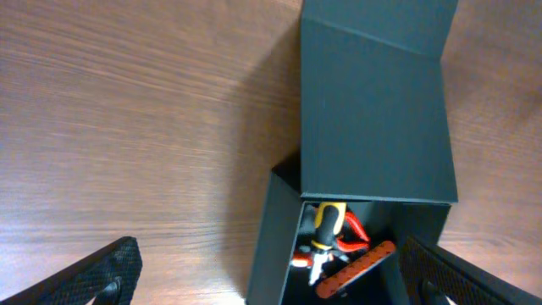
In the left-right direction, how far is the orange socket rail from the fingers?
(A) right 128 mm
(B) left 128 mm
(A)
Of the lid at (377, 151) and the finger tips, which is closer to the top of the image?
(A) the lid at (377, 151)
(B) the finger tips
(A)
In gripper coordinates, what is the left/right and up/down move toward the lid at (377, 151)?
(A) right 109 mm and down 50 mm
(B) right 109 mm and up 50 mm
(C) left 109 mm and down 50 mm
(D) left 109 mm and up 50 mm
(A)
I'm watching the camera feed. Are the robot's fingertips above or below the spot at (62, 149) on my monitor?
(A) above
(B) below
(B)
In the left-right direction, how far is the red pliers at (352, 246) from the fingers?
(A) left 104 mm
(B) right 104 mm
(B)
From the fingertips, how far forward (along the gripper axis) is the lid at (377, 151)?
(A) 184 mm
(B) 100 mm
(A)
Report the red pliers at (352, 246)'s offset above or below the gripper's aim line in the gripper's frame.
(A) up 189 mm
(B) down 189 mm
(B)
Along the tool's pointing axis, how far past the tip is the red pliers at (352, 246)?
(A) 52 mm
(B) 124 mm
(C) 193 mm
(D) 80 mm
(C)
